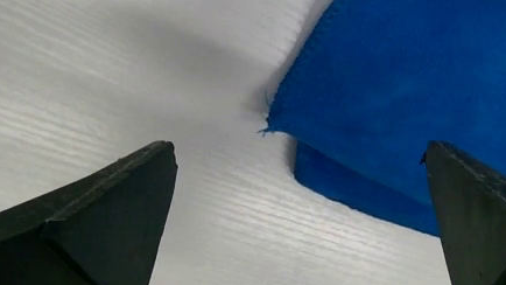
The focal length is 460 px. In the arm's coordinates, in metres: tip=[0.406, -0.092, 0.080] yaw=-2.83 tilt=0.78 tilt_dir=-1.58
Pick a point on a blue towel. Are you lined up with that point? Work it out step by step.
Blue towel: pixel (437, 46)
Where the gripper would land if it went straight down: (262, 111)
Offset right in the picture ≈ 0.089 m
Offset up in the picture ≈ 0.029 m
Picture right, in the arm's axes = (cos(yaw), sin(yaw)) = (cos(-2.83), sin(-2.83)) = (-0.952, -0.307)
Picture up, in the arm's axes = (-sin(yaw), cos(yaw)) = (0.307, -0.952)
Move = offset right × picture right + offset up × picture up = 0.089 × (-0.952, -0.307) + 0.029 × (0.307, -0.952) = (-0.076, -0.055) m
Goal = tip + move = (0.406, -0.092) + (-0.076, -0.055) = (0.330, -0.147) m
Length of the move = √((-0.076)² + (-0.055)²) = 0.094 m
Lined up (within 0.02 m)? 0.094 ≥ 0.02, so no
